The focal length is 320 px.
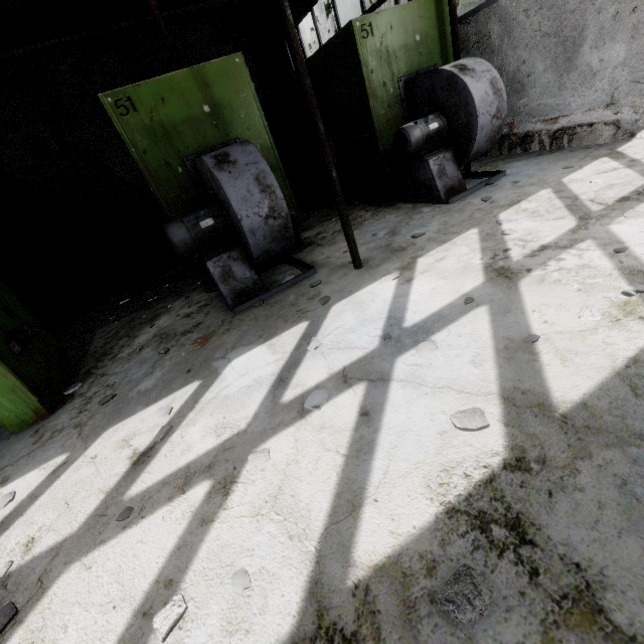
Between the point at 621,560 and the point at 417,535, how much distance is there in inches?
30.2

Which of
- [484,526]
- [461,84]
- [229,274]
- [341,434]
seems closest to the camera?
[484,526]

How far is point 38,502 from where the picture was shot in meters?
2.59

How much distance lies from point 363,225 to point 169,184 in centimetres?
331

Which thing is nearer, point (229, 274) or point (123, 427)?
point (123, 427)

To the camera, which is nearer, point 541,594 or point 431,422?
point 541,594

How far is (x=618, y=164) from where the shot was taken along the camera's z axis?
4.53 m

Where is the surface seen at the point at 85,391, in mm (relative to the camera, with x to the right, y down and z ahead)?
(-2941, 868, 3996)

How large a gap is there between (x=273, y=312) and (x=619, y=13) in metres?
6.57

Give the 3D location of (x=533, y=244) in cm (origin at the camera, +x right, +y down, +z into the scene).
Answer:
(228, -84, 346)

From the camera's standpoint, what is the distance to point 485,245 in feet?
12.5

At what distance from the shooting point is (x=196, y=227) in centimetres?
430

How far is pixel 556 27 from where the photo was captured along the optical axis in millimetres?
5312

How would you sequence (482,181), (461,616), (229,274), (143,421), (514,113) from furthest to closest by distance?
(514,113) > (482,181) > (229,274) > (143,421) > (461,616)

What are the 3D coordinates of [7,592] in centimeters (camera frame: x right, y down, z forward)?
(-195, 168, 200)

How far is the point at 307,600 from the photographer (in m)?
1.46

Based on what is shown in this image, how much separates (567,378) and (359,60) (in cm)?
587

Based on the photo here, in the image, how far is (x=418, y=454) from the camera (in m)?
1.88

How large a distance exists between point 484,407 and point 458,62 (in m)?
5.67

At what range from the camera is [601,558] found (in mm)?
1267

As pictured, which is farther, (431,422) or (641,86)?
(641,86)

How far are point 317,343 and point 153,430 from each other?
5.50 ft

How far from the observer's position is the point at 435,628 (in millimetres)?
1255
